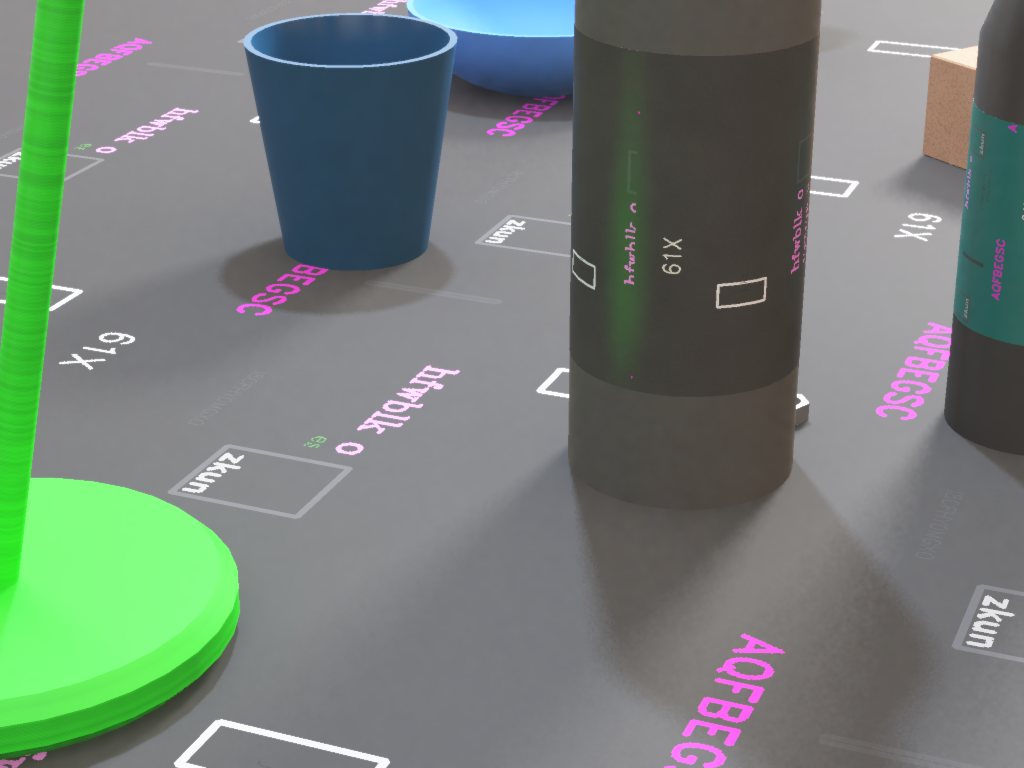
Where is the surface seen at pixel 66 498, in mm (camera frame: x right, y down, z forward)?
(-137, 35, 652)

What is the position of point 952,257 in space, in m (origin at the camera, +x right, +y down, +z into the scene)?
(0.187, -0.054, 0.900)

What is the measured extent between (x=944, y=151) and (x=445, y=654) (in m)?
0.507

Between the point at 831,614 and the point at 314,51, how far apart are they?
399 millimetres

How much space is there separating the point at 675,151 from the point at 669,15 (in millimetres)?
41

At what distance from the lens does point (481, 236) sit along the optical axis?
3.026 ft

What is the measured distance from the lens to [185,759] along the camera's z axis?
55.5 centimetres

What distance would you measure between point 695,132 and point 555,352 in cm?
18.5

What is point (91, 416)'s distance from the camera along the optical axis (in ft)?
2.462

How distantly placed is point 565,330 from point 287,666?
0.262m

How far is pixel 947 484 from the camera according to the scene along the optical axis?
2.307ft

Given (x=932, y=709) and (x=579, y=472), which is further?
(x=579, y=472)

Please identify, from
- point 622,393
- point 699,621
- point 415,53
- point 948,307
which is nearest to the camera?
point 699,621

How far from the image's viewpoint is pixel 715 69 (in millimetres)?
627

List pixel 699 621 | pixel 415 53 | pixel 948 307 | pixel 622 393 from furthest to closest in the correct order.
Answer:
1. pixel 415 53
2. pixel 948 307
3. pixel 622 393
4. pixel 699 621

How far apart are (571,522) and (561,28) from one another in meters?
0.568

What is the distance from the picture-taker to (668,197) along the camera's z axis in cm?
64.4

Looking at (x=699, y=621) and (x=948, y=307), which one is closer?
(x=699, y=621)

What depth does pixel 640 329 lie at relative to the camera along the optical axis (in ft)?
2.180

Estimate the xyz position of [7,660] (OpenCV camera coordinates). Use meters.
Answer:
(-0.134, 0.074, 0.565)

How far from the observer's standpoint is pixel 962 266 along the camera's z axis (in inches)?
28.44

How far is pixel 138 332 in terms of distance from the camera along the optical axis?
0.821 m

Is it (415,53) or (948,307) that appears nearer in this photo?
(948,307)
